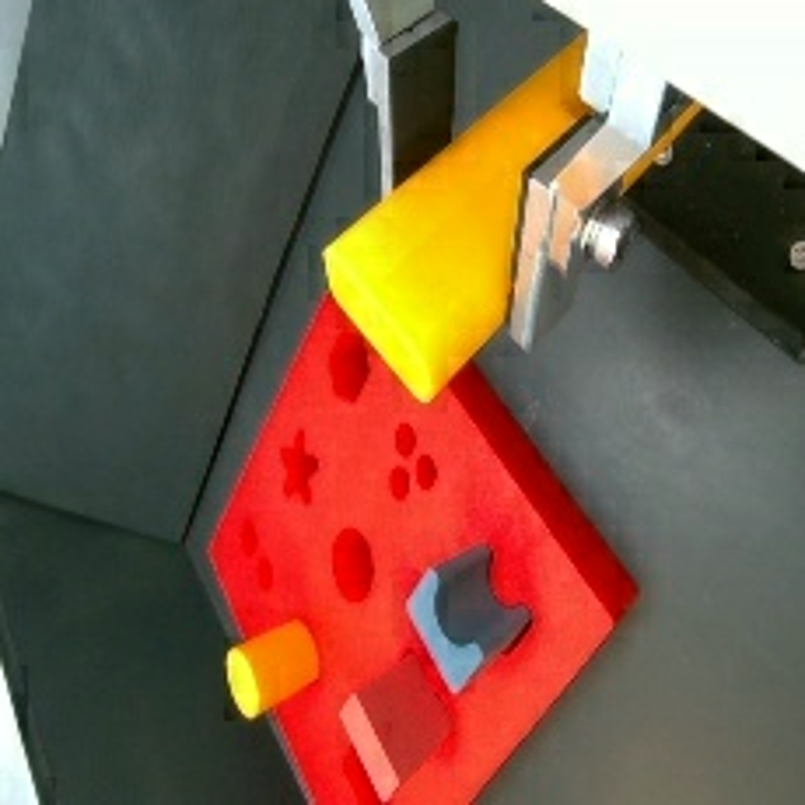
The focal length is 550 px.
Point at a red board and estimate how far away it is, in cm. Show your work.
Position in the image: (351, 488)
Edge pixels: (246, 462), (543, 707)
Size in pixels = √((543 − 246)² + (707 − 462)²) = 385 px
Real size ≈ 24.7 cm
Distance from the camera = focal length × real size ÷ size in pixels = 550 × 24.7 ÷ 385 = 35.3 cm
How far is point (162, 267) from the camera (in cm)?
44.5
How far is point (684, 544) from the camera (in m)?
0.286
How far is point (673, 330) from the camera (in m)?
0.291
